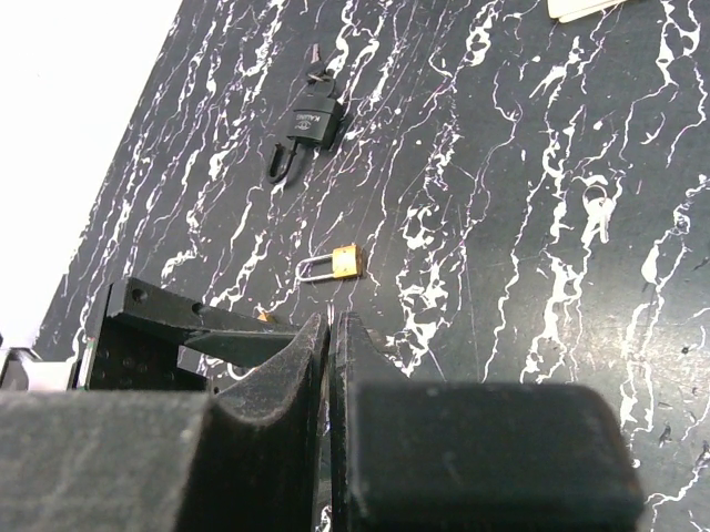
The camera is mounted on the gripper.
Along the viewing direction, how far away is pixel column 409, row 344?
around 376 millimetres
Guess how far pixel column 586, row 284 is from the lens.
around 321 millimetres
Need the farther of pixel column 170, row 103 and pixel column 185, row 420 from the camera.
pixel column 170, row 103
Pick the nearer of pixel column 68, row 252 and pixel column 219, row 444.
pixel column 219, row 444
Camera-to-pixel column 404, row 318 range?
around 385 millimetres
Any idea how far pixel column 219, row 444 is from pixel column 404, row 318?
around 351 millimetres
In the actual world, pixel column 185, row 420 is how far from pixel column 68, row 252?
around 811 millimetres
Distance of pixel column 586, row 284 relative to pixel column 170, row 103?
around 634 millimetres
